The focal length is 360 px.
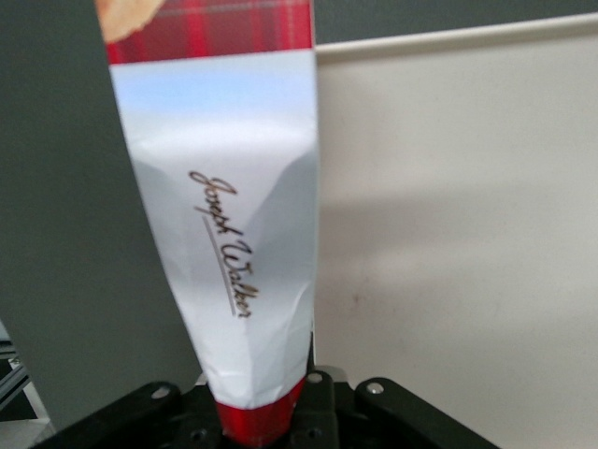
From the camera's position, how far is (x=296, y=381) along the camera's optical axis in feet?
0.274

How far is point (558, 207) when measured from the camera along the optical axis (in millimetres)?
191

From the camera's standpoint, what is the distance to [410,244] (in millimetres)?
202

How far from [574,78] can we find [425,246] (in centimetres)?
10.5

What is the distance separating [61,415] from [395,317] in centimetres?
24.7

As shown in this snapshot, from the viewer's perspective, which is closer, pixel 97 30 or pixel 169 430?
pixel 169 430

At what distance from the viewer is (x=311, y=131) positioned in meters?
0.061

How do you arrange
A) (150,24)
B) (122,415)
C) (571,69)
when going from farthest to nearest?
(571,69) > (122,415) > (150,24)

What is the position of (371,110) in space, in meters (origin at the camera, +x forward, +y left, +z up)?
(0.180, -0.035, 0.059)

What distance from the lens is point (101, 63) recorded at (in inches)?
7.04

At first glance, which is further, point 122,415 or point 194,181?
point 122,415

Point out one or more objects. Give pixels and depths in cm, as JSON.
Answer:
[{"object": "red cookie box", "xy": [225, 215], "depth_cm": 6.2}]

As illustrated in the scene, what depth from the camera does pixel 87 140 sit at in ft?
0.629

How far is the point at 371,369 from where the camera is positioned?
9.12 inches

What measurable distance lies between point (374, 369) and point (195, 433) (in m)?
0.168

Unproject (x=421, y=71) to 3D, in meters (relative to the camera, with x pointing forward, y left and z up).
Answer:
(0.173, -0.058, 0.076)

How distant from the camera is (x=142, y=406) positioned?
0.102 meters

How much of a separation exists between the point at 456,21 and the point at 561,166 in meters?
0.090
